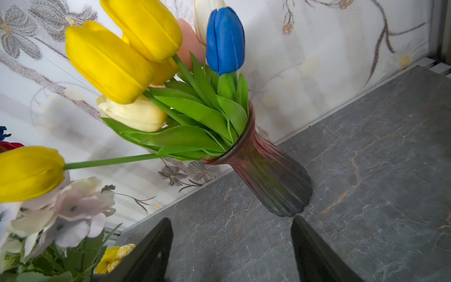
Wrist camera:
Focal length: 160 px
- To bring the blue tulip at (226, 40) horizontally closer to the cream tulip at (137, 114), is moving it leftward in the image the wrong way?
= no
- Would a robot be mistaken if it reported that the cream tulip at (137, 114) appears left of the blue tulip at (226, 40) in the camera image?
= no
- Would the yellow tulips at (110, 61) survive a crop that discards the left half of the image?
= no
